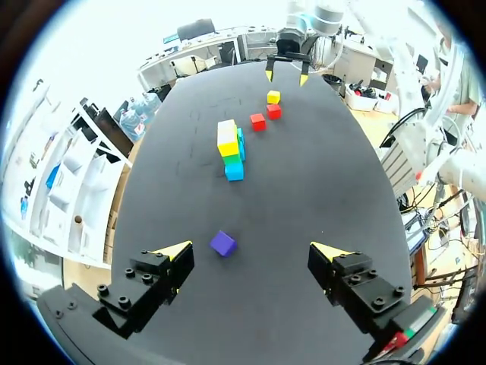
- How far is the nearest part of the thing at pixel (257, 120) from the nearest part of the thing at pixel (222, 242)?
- 9.8 in
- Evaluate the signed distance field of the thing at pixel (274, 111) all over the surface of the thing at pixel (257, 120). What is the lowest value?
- 0.9 in
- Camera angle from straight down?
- 31 degrees
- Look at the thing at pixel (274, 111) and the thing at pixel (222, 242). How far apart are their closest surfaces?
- 11.8 in
